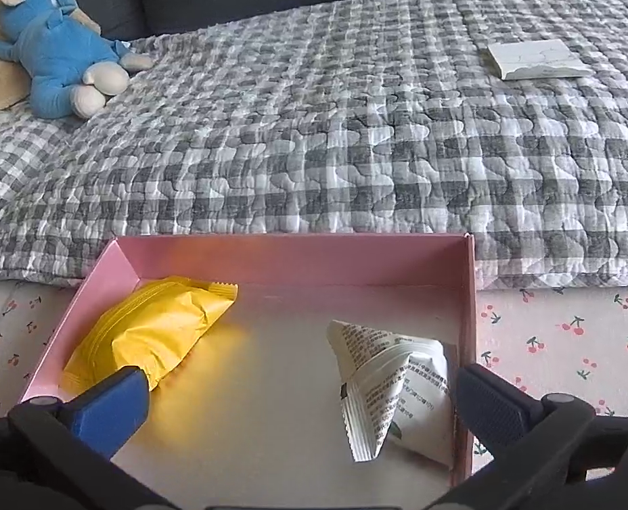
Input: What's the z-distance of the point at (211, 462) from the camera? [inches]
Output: 10.3 in
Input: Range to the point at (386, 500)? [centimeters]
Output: 22.9 cm
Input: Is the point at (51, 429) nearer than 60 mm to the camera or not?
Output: no
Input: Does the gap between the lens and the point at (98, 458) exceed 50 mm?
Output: yes
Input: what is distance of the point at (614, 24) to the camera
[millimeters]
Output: 472 mm
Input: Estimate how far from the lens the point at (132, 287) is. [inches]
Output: 14.6 in
